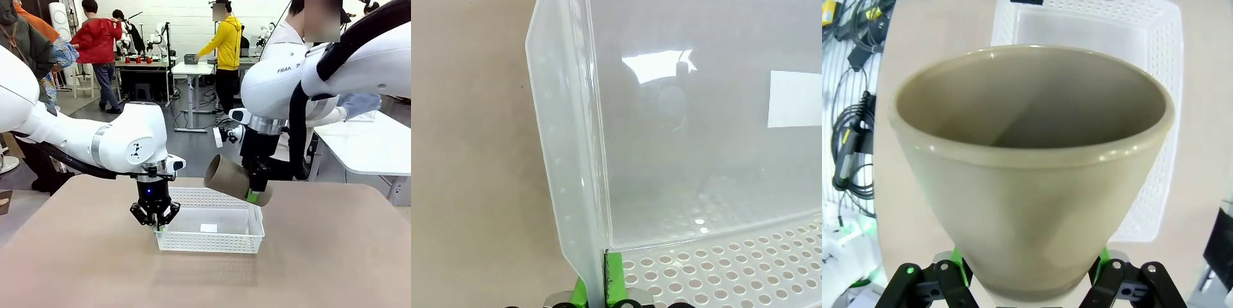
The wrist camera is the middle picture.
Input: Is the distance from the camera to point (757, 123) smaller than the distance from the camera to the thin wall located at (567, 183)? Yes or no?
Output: no
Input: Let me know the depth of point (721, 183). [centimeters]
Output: roughly 19.4 cm
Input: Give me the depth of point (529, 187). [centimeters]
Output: roughly 17.8 cm
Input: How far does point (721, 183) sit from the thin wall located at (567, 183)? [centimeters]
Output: roughly 12.9 cm
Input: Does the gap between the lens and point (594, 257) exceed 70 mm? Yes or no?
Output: yes
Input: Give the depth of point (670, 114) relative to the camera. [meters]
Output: roughly 0.172 m
